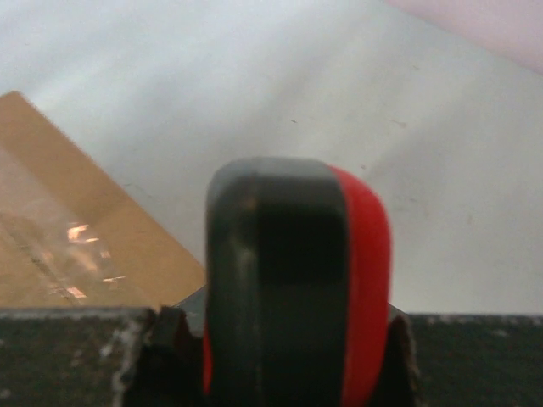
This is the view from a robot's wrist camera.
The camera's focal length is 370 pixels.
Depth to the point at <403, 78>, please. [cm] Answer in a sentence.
Measured from the camera, the point at <403, 78> is 40.4cm away.
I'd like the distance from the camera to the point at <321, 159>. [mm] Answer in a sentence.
In camera coordinates, the point at <321, 159> has a depth of 344mm.
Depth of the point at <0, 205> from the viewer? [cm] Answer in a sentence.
The point at <0, 205> sits 17.2cm from the camera.
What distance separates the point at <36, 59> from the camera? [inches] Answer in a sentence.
In this image, the depth of the point at <36, 59> is roughly 15.7in.
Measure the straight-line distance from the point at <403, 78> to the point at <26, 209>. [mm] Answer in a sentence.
The Euclidean distance from the point at <403, 78> to the point at <26, 209> measures 378mm.
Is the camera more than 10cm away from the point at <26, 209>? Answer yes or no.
Yes.
